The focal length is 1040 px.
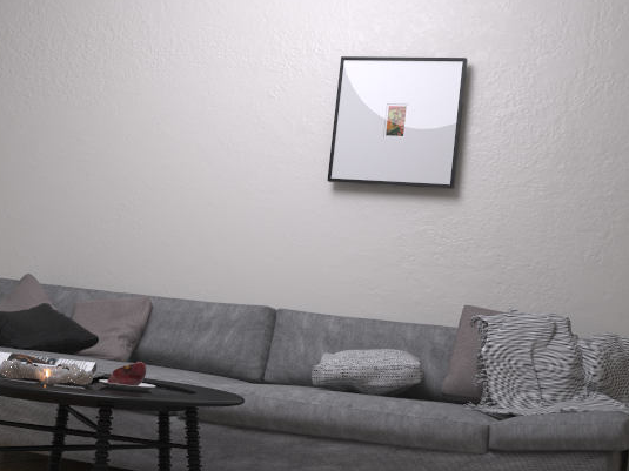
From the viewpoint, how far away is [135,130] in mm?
5157

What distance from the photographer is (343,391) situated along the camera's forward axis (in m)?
3.89

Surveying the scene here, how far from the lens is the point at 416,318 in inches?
180

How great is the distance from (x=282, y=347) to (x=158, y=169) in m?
1.24

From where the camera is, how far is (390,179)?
15.1 feet

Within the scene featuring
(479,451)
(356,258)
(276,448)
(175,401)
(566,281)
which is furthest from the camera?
(356,258)

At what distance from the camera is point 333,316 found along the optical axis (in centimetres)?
439

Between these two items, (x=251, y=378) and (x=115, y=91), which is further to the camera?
(x=115, y=91)

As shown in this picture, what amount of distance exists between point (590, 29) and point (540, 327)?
4.51 feet

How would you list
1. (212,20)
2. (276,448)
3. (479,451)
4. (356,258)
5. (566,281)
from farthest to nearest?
1. (212,20)
2. (356,258)
3. (566,281)
4. (276,448)
5. (479,451)

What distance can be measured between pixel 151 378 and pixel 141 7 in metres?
2.27

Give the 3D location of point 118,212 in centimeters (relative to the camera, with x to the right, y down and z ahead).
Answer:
(-97, -12, 513)

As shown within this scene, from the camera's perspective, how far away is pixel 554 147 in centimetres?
446

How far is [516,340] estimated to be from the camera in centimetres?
391

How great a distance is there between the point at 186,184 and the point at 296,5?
3.29ft

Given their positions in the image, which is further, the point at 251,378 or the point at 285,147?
the point at 285,147

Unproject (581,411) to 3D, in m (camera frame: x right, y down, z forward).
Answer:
(0.91, 0.60, 3.55)

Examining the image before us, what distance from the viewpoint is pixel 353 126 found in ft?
15.4

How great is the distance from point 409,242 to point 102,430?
220cm

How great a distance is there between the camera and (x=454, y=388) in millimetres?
3917

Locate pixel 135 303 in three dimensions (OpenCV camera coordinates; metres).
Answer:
(-0.79, 0.30, 4.56)

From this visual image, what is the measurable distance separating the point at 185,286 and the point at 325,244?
28.6 inches
